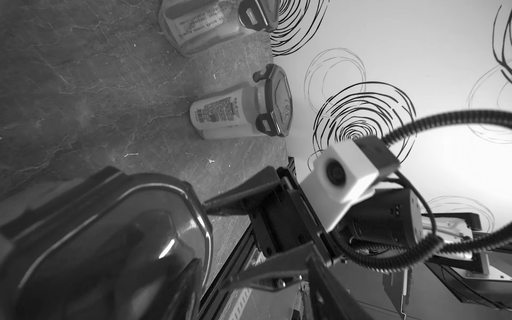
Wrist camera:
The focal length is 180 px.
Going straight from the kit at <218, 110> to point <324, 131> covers 520 millimeters.
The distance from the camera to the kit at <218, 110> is 253 millimeters.
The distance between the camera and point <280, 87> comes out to 233 millimeters.
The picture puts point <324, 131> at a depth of 667 millimeters.
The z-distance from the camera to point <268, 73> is 214 millimeters.
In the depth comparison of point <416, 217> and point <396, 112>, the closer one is point <416, 217>.
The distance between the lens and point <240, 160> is 410 millimeters.
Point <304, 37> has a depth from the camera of 585 millimeters.
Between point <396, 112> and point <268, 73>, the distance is 548 millimeters.
